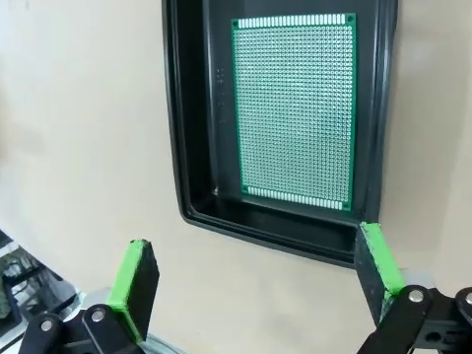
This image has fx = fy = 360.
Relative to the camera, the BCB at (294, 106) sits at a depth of 0.22 m.
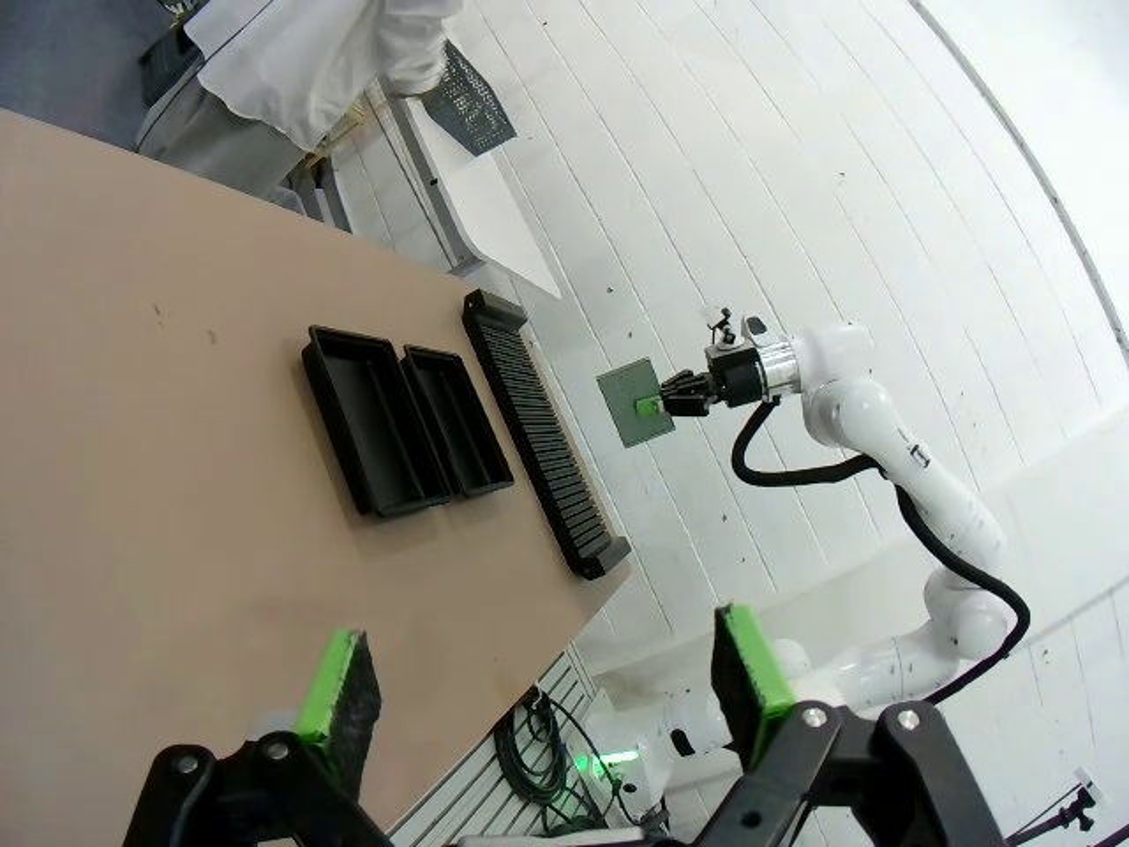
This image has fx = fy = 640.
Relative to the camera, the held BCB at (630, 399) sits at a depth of 0.88 m.
